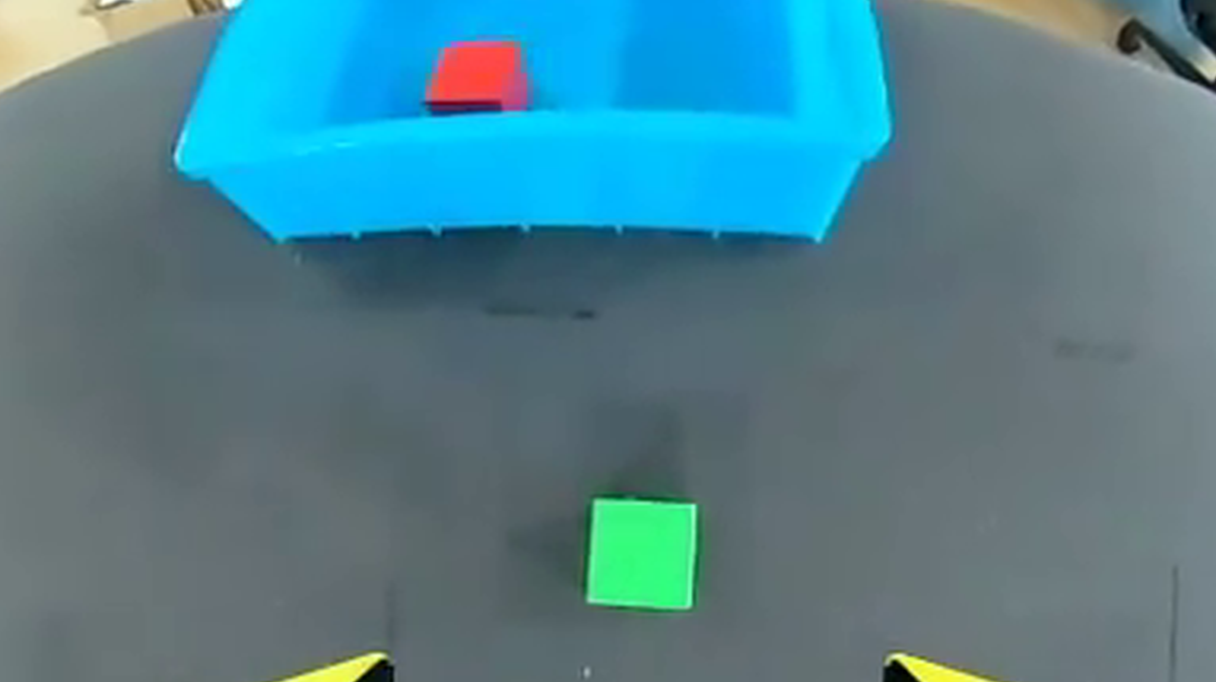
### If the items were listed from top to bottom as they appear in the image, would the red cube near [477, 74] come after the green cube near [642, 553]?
no

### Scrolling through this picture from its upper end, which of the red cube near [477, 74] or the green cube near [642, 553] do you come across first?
the red cube

